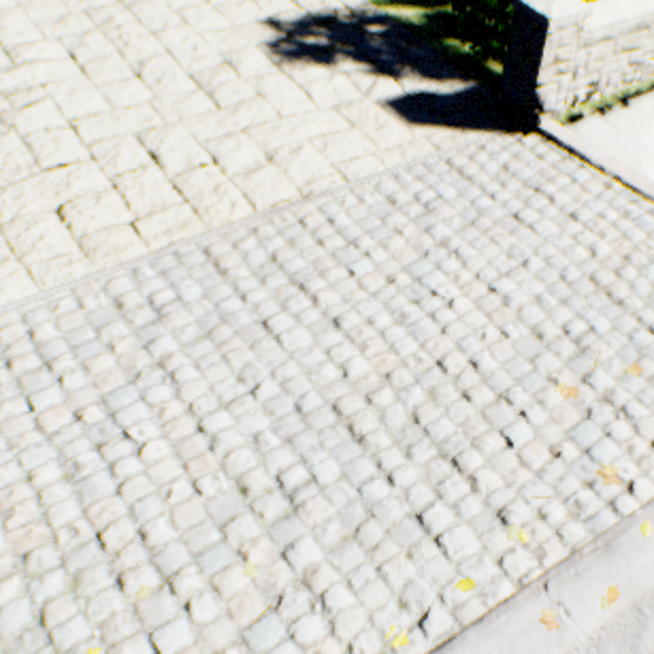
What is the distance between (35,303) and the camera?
4.71 m

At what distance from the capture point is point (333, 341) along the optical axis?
4342 mm

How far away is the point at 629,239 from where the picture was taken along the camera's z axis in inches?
196

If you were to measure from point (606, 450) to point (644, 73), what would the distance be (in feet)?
14.0

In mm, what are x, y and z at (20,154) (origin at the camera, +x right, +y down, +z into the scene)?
(-2260, -1236, 5831)

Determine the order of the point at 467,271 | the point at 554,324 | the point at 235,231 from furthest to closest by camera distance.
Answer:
the point at 235,231
the point at 467,271
the point at 554,324

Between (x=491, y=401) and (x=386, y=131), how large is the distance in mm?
2975

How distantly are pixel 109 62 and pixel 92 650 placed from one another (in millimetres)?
5328

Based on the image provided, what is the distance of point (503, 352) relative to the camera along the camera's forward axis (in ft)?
13.9

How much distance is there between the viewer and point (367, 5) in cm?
767

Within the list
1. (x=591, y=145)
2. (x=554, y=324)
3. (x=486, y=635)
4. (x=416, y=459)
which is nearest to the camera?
(x=486, y=635)

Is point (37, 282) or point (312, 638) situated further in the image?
point (37, 282)

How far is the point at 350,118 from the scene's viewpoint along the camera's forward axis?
6.21 m

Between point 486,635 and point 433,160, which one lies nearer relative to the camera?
point 486,635

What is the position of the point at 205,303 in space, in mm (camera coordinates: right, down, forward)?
(-751, -115, 4644)

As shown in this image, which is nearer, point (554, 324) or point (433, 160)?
point (554, 324)

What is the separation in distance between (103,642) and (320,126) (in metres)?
4.43

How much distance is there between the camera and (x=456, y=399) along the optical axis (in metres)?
3.99

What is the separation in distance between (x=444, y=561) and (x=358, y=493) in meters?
0.59

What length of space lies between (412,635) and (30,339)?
2923mm

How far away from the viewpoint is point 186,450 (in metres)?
3.80

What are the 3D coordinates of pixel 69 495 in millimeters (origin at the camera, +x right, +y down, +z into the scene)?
(-1303, 891, 3640)

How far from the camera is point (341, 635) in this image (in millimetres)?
3059
